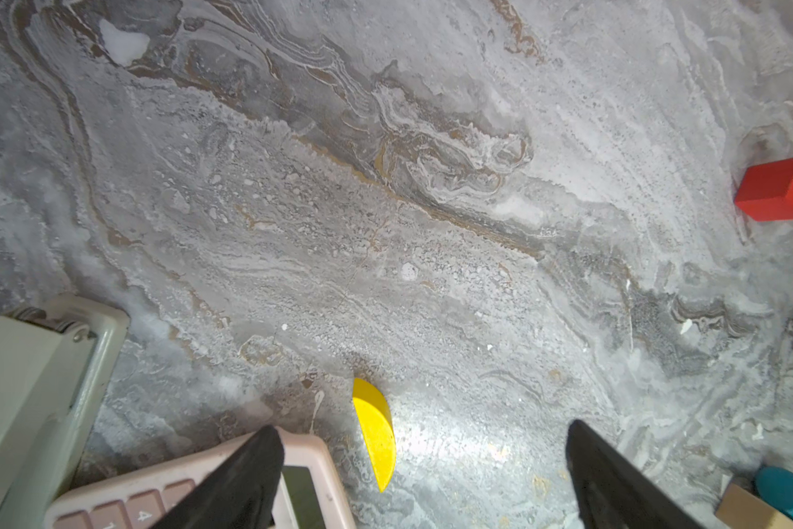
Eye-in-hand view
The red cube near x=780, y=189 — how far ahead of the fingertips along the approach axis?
14.2 cm

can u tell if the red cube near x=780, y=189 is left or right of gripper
Right

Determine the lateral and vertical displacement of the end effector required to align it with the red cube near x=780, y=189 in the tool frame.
Right: 24.2 cm, up: 3.8 cm

